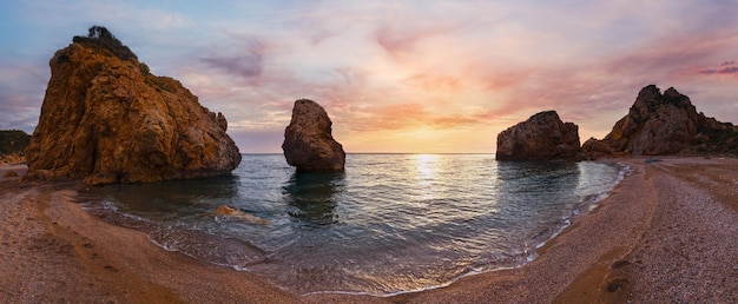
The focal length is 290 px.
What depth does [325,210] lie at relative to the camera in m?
20.5

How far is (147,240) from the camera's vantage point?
1246 cm

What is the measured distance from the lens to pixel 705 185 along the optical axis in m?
18.9

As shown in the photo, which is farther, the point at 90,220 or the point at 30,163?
the point at 30,163

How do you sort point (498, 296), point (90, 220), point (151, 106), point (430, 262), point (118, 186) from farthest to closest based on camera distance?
point (151, 106), point (118, 186), point (90, 220), point (430, 262), point (498, 296)

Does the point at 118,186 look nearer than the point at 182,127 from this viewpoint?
Yes

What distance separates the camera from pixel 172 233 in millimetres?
13773

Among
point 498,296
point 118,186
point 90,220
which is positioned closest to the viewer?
point 498,296

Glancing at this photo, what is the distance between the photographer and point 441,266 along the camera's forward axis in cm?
1021

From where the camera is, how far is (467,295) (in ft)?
25.0

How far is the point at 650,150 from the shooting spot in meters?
77.0

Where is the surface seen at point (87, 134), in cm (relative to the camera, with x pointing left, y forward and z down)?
(3361, 3438, -204)

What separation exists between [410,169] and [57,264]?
68191 mm

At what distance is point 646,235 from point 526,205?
36.1ft

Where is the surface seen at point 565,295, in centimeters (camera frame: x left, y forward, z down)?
(-469, 687, 342)

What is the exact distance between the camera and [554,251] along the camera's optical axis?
10.6 meters

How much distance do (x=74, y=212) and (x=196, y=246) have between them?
35.2 feet

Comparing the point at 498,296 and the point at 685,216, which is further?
the point at 685,216

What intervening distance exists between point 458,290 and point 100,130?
43.2 metres

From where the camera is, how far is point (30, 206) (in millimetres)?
17328

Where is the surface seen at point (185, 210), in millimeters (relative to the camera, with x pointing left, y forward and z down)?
(12290, 19281, 3912)

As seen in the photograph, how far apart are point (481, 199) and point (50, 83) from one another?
175 ft

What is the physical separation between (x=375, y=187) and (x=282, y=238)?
65.7 feet
